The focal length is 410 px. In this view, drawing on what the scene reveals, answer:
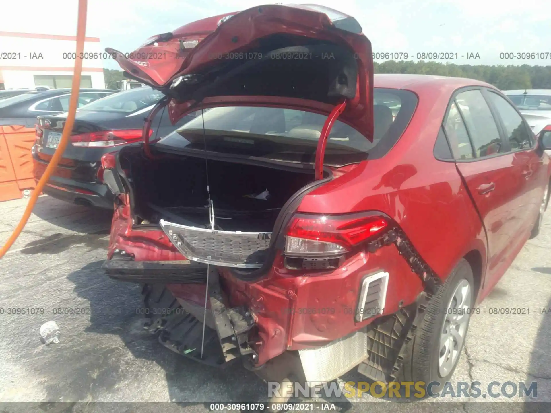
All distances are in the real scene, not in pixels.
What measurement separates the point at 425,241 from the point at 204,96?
57.2 inches

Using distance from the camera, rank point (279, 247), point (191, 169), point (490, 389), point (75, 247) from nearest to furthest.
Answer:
point (279, 247) < point (490, 389) < point (191, 169) < point (75, 247)

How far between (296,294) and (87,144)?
11.9 feet

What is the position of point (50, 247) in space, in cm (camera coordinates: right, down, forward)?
(-246, 45, 443)

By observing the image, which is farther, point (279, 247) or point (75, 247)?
point (75, 247)

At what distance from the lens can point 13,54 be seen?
440 inches

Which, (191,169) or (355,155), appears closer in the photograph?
(355,155)

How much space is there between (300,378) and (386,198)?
91 centimetres

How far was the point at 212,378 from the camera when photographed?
247 cm

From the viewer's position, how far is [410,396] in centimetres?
228

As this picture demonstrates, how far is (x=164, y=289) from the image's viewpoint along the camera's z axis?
8.84 feet

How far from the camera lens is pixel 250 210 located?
9.35 ft

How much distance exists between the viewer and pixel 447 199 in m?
2.04

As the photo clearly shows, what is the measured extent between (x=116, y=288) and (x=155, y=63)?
2.14 metres

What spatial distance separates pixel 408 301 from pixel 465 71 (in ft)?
30.5

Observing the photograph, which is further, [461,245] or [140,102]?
[140,102]

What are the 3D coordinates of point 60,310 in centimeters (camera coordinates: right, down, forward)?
(-171, 83, 322)

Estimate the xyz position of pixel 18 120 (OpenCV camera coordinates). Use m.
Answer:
(-4.74, -1.58, 7.47)

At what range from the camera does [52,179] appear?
471cm

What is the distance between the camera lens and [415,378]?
2.18 metres

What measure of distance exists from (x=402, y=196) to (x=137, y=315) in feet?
7.45

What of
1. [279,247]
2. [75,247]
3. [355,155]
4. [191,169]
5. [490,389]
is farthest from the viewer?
[75,247]

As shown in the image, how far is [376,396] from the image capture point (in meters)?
2.33
